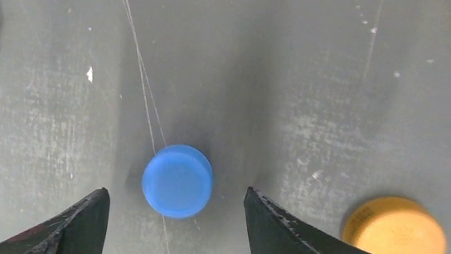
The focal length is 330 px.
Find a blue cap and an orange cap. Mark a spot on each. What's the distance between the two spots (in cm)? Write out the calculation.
Blue cap: pixel (177, 180), depth ≈ 15.0 cm
Orange cap: pixel (390, 227), depth ≈ 14.2 cm
Difference in the image plane ≈ 9.6 cm
Depth difference = 15.0 - 14.2 = 0.8 cm
Distance = √(difference in the image plane² + depth difference²) = √(9.6² + 0.8²) = 9.6 cm
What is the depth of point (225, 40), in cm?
13.9
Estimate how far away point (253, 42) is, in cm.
13.7
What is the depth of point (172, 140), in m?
0.153
